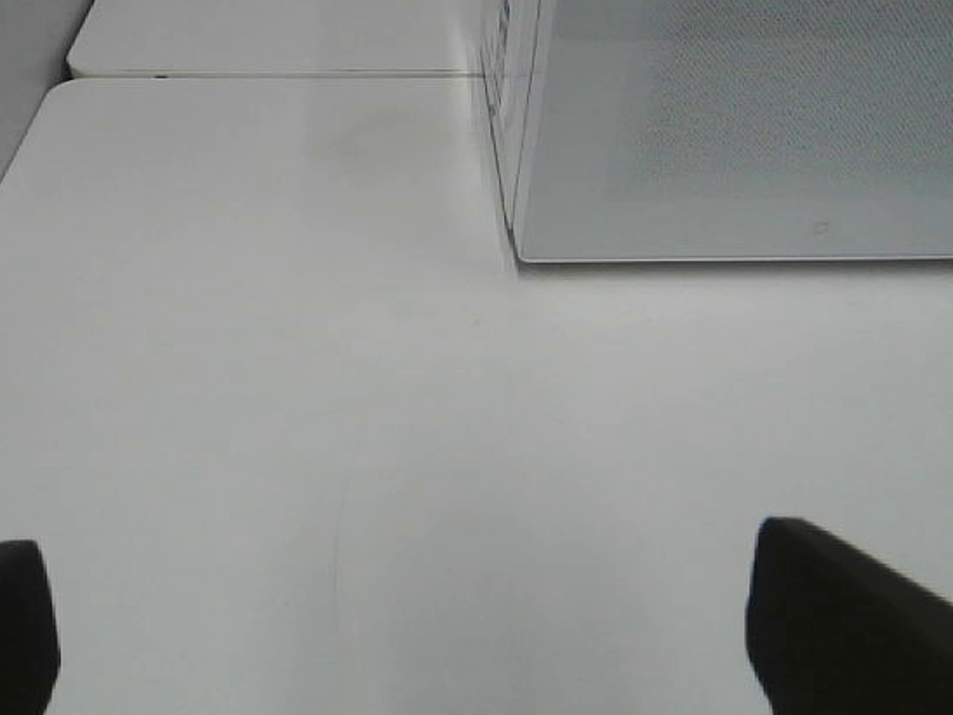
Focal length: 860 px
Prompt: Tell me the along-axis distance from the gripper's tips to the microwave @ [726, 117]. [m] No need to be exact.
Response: About 0.37 m.

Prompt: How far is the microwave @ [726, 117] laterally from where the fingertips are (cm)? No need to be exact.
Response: 18 cm right.

